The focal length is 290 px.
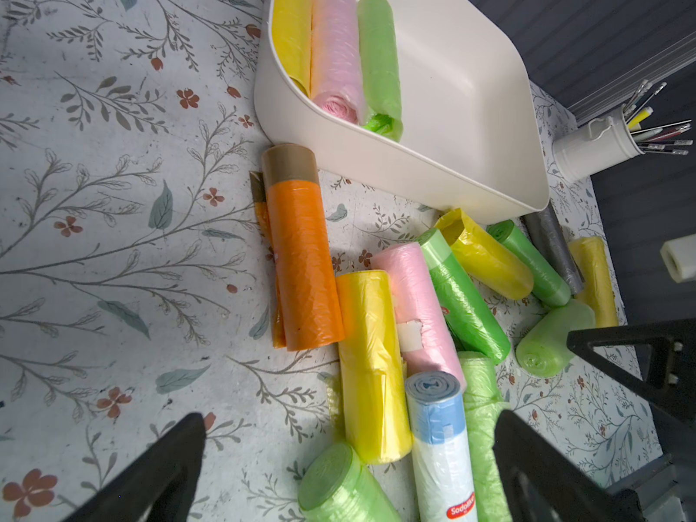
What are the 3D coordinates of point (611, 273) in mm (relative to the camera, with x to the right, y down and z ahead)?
(555, 25, 619)

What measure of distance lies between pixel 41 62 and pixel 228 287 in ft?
0.587

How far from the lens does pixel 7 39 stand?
181 mm

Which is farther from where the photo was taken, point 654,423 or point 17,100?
point 654,423

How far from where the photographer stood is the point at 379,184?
296 millimetres

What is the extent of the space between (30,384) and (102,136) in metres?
0.146

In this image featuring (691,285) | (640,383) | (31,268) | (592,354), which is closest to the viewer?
(31,268)

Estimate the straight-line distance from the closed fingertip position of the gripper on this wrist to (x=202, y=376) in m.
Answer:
0.142

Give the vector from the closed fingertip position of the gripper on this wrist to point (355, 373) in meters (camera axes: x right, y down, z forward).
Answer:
(0.006, 0.028, 0.123)

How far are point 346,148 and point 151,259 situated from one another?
163 mm

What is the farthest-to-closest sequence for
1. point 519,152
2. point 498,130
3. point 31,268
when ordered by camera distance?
point 498,130 > point 519,152 > point 31,268

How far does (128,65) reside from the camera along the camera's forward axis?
0.215 metres

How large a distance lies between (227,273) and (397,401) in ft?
0.508

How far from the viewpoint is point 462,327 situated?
0.994 ft

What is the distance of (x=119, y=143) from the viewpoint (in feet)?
0.660

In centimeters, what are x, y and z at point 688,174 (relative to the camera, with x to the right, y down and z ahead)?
(67.7, -16.2, 58.3)

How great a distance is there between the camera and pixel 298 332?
0.203m

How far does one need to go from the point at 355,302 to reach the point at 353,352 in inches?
1.39

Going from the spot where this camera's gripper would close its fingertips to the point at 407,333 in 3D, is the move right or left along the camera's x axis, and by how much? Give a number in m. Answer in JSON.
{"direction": "right", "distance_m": 0.051}

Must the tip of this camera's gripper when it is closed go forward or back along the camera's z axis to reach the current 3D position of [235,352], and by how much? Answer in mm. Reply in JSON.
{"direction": "forward", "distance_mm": 114}

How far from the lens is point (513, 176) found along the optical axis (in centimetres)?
40.6

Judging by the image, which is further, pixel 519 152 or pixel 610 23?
pixel 610 23

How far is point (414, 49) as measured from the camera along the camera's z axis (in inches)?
16.07

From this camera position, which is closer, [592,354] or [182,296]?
[182,296]

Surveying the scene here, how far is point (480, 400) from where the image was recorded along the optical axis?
265mm

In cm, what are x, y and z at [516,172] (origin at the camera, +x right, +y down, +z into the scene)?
(23.1, -11.3, 40.2)

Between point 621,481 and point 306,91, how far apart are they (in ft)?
2.195
